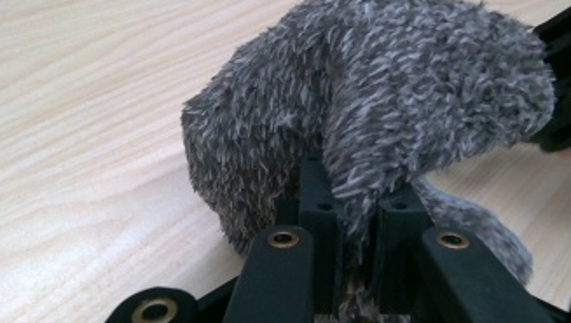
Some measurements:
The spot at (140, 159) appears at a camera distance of 8 inches.
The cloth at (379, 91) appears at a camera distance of 3 inches.
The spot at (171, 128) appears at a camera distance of 9 inches.
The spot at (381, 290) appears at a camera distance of 3 inches.
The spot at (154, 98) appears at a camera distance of 9 inches.
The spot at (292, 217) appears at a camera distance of 4 inches.
